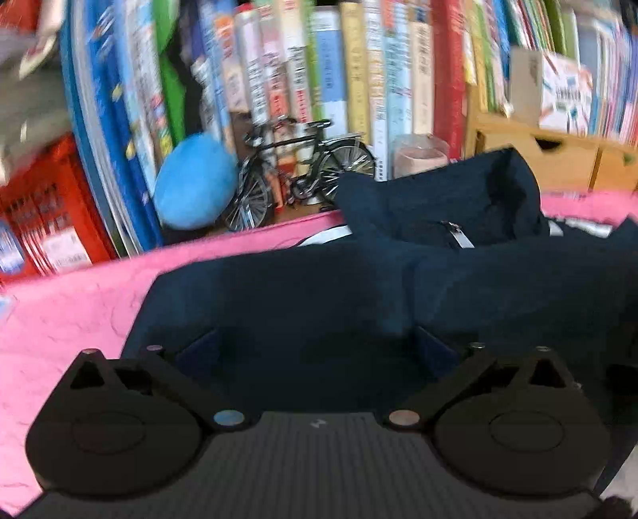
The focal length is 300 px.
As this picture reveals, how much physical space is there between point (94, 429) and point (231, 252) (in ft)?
0.594

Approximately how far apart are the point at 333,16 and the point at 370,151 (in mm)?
141

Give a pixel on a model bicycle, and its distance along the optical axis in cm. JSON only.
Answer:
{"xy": [295, 175], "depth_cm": 26.7}

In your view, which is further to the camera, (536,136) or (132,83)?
(536,136)

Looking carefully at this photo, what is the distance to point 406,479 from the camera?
1.59 inches

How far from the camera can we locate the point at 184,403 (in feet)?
0.206

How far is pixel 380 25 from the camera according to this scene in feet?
0.678

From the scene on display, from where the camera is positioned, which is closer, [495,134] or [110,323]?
[110,323]

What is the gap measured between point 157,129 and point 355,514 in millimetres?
259

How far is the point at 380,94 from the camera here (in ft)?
0.820

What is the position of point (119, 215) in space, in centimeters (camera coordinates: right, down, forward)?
(-17.7, -3.9, 22.1)

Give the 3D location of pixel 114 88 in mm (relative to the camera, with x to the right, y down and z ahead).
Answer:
(-161, -135, 164)

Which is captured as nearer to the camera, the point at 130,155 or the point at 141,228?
the point at 130,155

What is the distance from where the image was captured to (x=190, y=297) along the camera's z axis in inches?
6.27

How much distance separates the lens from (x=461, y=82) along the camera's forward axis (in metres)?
0.216

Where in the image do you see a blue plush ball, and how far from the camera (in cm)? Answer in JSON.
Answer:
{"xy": [191, 187], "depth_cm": 19.6}

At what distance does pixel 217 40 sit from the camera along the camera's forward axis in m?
0.185

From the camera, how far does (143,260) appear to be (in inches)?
8.51

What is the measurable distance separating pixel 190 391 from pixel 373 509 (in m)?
0.054
